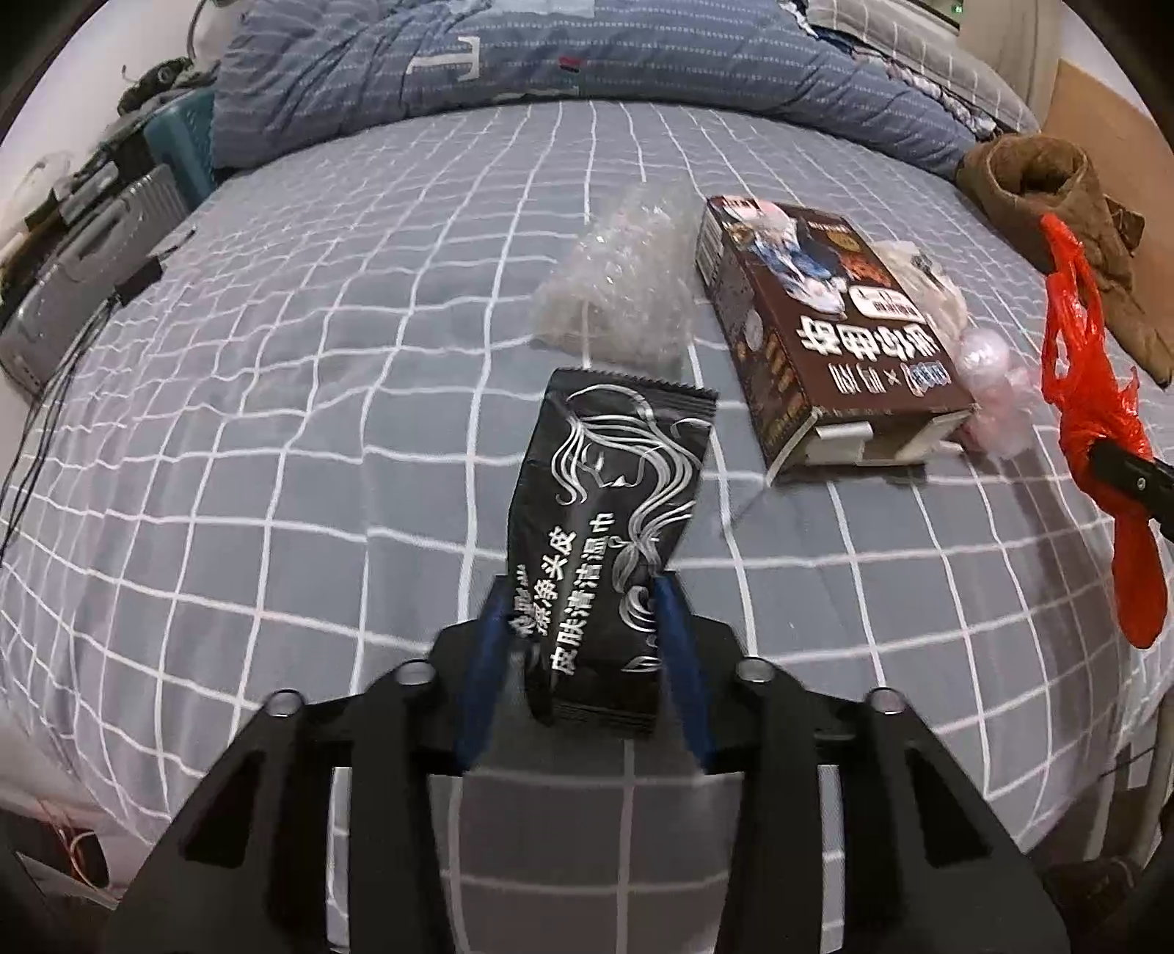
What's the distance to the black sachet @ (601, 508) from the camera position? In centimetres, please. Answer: 12.4 cm
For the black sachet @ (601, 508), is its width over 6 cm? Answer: no
